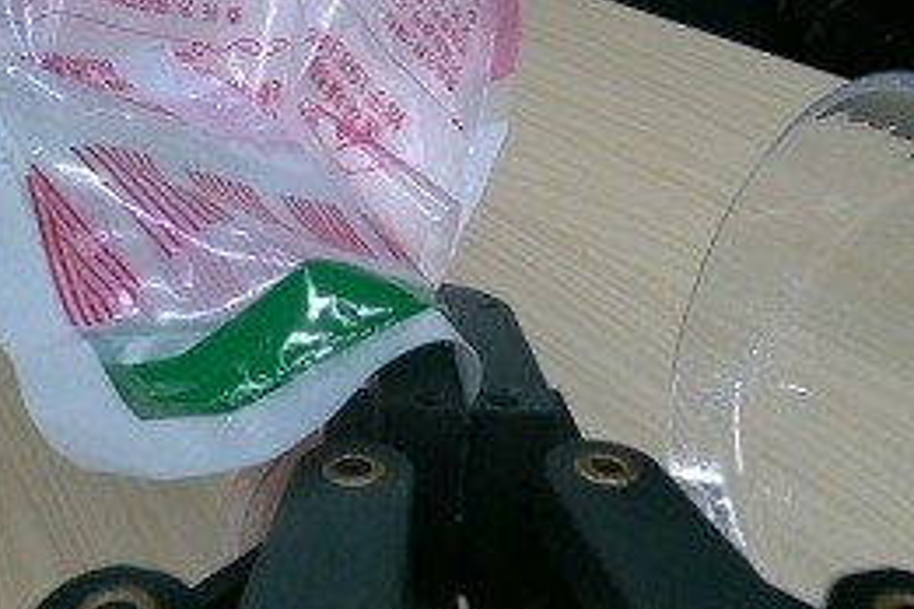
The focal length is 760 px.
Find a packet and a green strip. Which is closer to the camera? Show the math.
Packet: at (225, 47), depth ≈ 10.8 cm
Green strip: at (327, 306), depth ≈ 8.6 cm
Compare the depths: 8.6 < 10.8
Answer: green strip
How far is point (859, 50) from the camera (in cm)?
173.7
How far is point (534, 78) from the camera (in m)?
0.51
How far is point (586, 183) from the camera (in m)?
0.41
